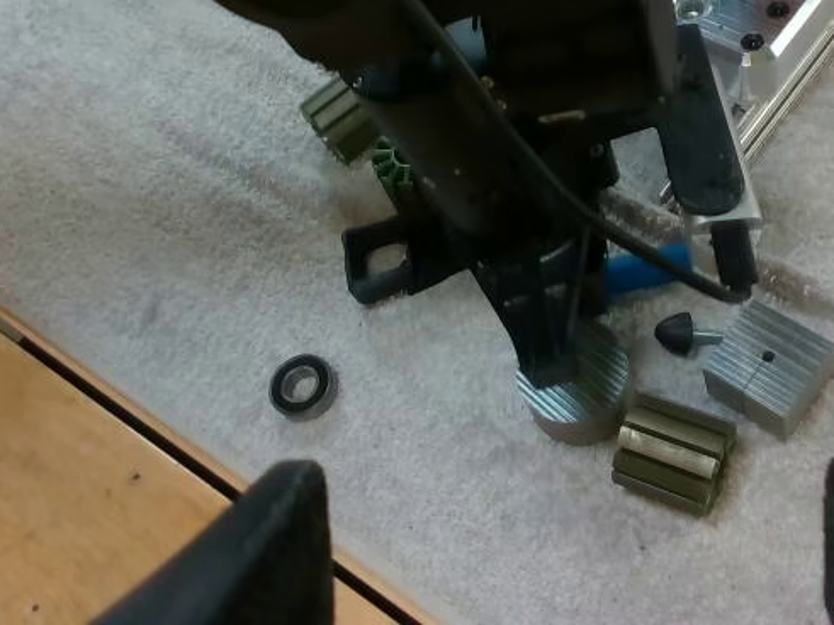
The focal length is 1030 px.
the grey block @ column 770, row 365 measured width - 4.6 centimeters
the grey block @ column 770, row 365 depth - 43.3 centimeters
